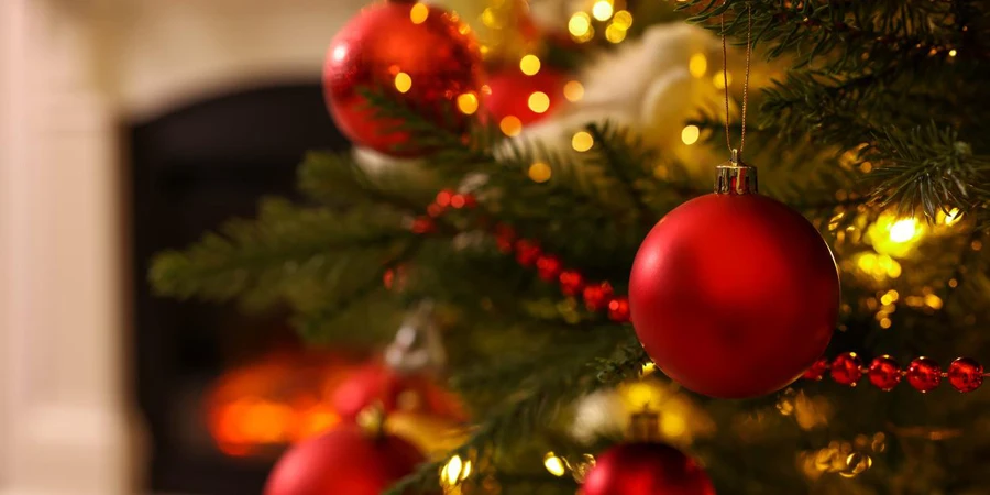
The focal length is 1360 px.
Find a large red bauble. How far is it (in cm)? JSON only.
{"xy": [735, 295], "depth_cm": 39.7}
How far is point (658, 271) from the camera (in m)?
0.41
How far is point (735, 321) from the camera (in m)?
0.40
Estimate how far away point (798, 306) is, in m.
0.40
